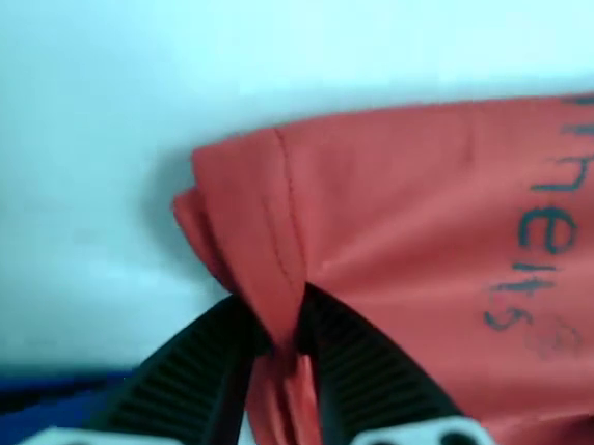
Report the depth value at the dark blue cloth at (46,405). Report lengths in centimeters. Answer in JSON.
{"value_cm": 13.4}
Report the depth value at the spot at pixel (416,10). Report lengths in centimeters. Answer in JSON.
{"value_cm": 9.1}
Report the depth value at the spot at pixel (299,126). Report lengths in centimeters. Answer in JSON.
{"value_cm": 10.6}
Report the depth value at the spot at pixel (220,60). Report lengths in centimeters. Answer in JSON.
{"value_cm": 9.5}
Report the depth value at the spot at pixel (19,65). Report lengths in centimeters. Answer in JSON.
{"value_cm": 9.5}
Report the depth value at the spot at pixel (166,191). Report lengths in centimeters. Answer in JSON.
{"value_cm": 11.1}
